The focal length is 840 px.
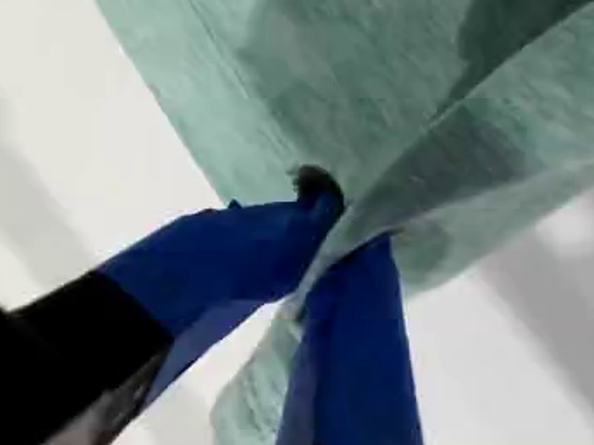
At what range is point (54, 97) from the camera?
21.1 centimetres

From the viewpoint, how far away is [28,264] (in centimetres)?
25.5

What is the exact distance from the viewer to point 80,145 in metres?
0.22

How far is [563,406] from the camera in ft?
0.57

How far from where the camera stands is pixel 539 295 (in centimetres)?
16.5

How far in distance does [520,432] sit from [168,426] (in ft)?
0.40

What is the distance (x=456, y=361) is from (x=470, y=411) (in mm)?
14

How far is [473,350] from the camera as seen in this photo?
181mm

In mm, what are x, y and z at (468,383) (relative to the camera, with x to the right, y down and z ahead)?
(38, 36, 186)

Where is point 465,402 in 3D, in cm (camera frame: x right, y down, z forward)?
(3.8, 4.1, 18.9)

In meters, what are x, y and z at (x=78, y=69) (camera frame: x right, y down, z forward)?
(-0.051, -0.036, 0.202)

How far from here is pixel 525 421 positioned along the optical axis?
183 millimetres

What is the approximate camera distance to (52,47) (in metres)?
0.20

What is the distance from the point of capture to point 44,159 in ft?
0.74
